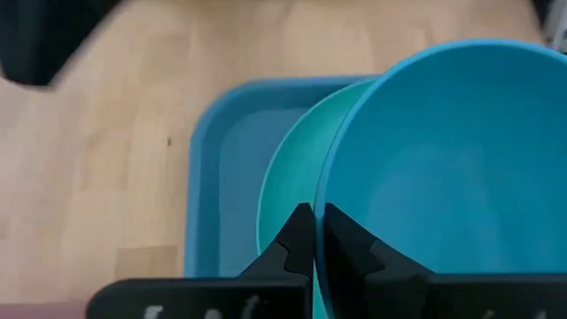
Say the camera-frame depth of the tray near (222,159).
23.2 cm
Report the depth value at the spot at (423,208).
13.7 cm
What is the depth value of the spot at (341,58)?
25.6 cm
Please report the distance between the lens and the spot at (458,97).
12.7 cm
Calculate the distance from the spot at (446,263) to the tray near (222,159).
16.8 cm
